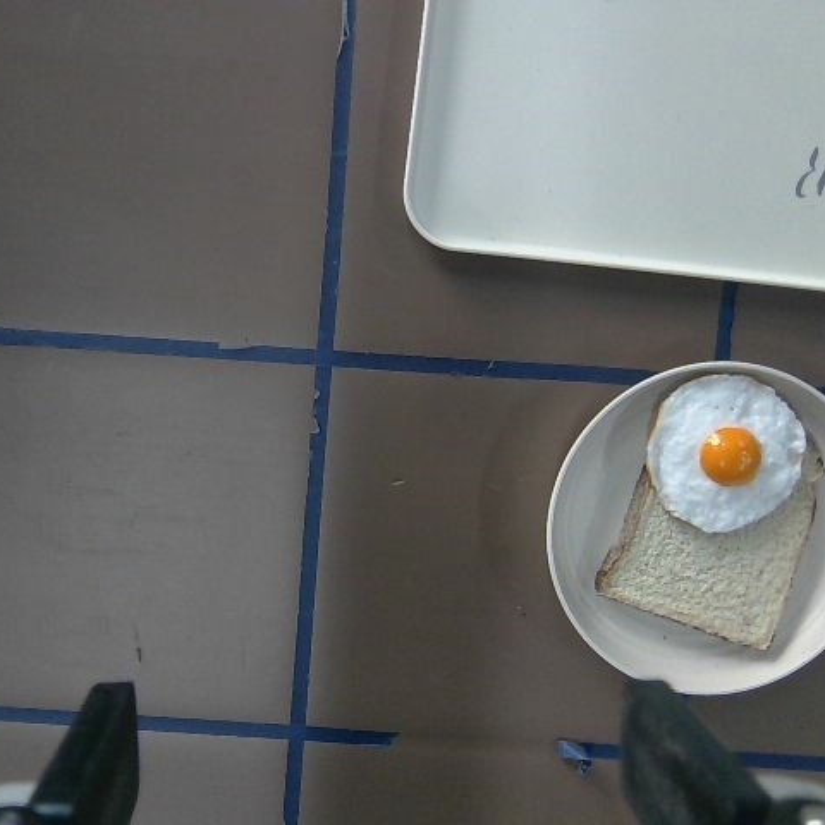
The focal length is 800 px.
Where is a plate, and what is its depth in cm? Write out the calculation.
Pixel: (647, 645)
Endpoints: (701, 363), (701, 693)
Span in the image = 693 − 363 = 330 px
True span ≈ 19.7 cm
Distance = focal length × true span ÷ span in the image = 800 × 19.7 ÷ 330 = 47.8 cm
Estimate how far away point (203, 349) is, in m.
0.48
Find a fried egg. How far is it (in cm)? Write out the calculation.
Pixel: (727, 439)
Endpoints: (690, 521), (759, 383)
Span in the image = √((759 − 690)² + (521 − 383)²) = 154 px
True span ≈ 8.9 cm
Distance = focal length × true span ÷ span in the image = 800 × 8.9 ÷ 154 = 46.2 cm
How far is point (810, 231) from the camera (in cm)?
47.0
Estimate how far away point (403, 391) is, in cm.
48.2
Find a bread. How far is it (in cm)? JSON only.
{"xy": [715, 583], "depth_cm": 47.2}
